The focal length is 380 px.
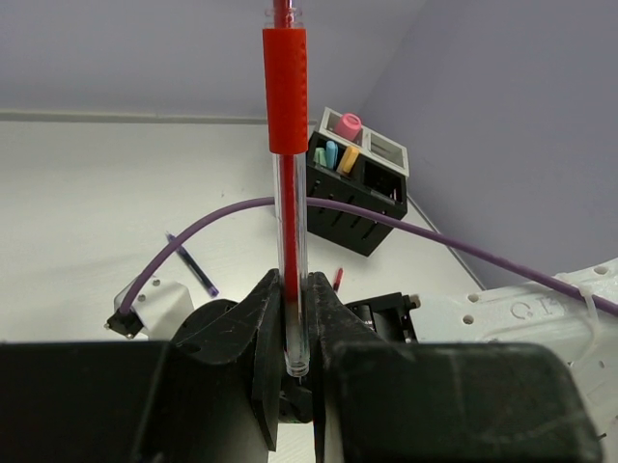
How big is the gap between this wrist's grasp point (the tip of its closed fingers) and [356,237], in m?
0.527

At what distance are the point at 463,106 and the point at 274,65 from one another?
0.851 meters

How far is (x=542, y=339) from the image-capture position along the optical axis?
23.5cm

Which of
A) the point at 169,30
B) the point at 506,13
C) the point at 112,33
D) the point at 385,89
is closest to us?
the point at 112,33

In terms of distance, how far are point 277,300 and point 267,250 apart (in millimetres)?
499

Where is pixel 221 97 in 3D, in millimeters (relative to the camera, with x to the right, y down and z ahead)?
(-185, -286, 774)

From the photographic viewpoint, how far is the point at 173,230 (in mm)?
553

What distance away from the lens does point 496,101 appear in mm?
767

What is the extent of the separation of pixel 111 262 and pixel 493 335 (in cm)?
44.3

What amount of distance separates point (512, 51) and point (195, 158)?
25.17 inches

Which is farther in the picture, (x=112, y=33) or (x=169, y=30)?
(x=169, y=30)

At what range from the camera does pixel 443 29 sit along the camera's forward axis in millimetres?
827

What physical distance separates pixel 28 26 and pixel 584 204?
0.930 m

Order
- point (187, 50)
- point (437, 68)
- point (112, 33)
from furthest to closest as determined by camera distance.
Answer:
point (437, 68) > point (187, 50) > point (112, 33)

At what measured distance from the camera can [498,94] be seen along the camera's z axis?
2.501 ft

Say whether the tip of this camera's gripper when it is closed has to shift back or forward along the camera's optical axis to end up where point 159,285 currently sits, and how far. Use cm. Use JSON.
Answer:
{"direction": "forward", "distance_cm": 16.0}

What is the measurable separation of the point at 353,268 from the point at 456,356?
638mm

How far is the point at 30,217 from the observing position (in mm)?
470

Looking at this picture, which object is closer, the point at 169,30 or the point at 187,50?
the point at 169,30

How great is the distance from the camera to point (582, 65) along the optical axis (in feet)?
2.121

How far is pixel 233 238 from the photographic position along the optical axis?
0.592m

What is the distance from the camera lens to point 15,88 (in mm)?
565

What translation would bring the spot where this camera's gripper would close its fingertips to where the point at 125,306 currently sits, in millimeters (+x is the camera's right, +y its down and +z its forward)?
(-136, 36, 135)

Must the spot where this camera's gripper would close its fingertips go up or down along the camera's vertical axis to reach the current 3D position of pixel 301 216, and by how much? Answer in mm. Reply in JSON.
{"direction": "up", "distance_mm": 22}

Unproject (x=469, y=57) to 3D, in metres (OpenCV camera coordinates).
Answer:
(0.335, -0.381, 0.794)

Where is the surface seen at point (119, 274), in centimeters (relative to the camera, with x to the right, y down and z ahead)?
(-24.3, 4.7, 47.5)

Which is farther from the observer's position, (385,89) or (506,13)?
(385,89)
